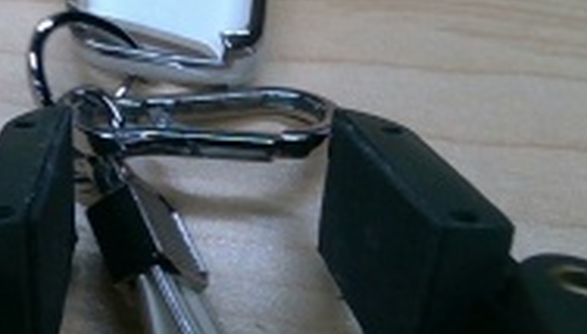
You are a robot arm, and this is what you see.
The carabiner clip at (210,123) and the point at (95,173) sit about 0.023 m from each other.
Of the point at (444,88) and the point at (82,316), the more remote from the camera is the point at (444,88).
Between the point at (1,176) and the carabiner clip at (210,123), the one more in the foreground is the point at (1,176).
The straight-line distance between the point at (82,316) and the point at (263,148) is 0.039 m.
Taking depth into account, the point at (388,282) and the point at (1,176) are 0.046 m apart.
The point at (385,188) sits 0.082 m from the camera.
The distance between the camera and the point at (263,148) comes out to 0.108 m.
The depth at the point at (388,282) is 0.082 m.
